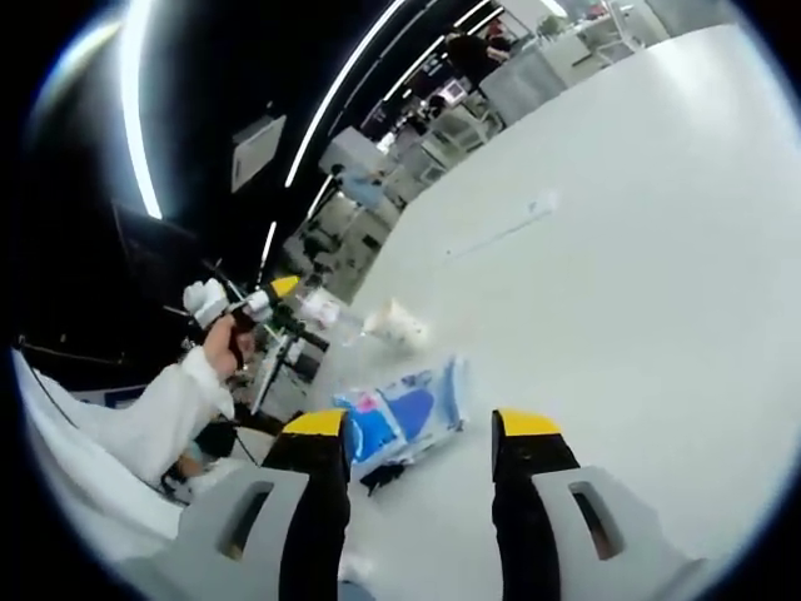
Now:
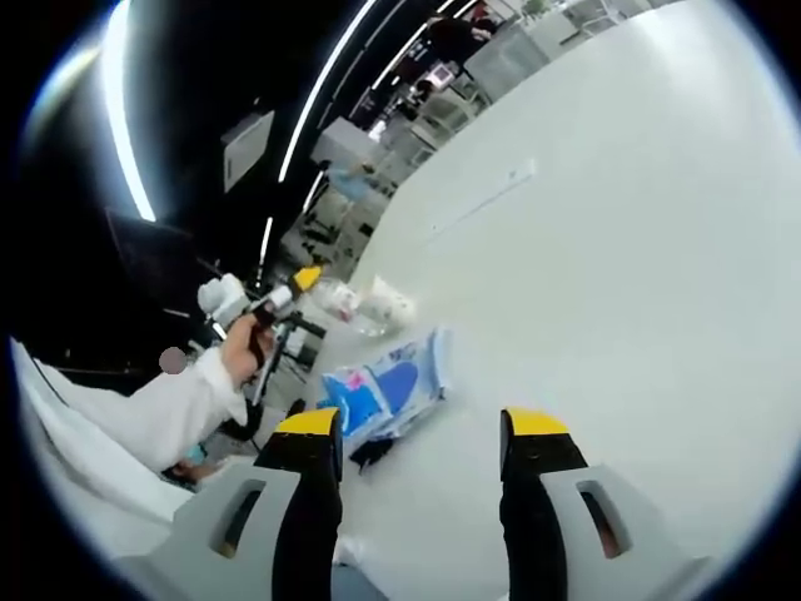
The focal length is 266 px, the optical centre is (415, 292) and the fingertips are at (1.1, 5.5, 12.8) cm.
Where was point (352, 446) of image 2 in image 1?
[365, 470]
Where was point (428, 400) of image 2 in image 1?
[446, 430]
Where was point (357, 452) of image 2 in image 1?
[368, 476]
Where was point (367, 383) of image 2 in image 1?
[379, 408]
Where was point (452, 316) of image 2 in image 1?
[467, 341]
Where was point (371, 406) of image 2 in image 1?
[384, 431]
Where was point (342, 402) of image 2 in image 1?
[354, 425]
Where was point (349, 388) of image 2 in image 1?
[360, 411]
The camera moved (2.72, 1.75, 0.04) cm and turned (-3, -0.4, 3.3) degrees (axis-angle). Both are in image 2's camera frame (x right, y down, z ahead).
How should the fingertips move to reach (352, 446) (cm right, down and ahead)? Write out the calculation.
In image 1: (365, 470)
Lens distortion: too large to triangulate
Depth by eye ≈ 24.8 cm
Right of the camera ≈ -6.8 cm
Down from the camera ≈ 16.7 cm
From the fingertips = (right, down, depth) - fingertips = (-6.8, 16.7, 24.8) - (1.1, 5.5, 12.8) = (-7.9, 11.2, 12.0) cm
Between the fingers? no
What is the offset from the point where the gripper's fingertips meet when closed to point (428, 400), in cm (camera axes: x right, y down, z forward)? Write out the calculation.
In image 1: (446, 430)
Lens distortion: too large to triangulate
Depth by eye ≈ 24.5 cm
Right of the camera ≈ 1.3 cm
Down from the camera ≈ 10.5 cm
From the fingertips = (right, down, depth) - fingertips = (1.3, 10.5, 24.5) - (1.1, 5.5, 12.8) = (0.2, 5.0, 11.7) cm
Between the fingers? no
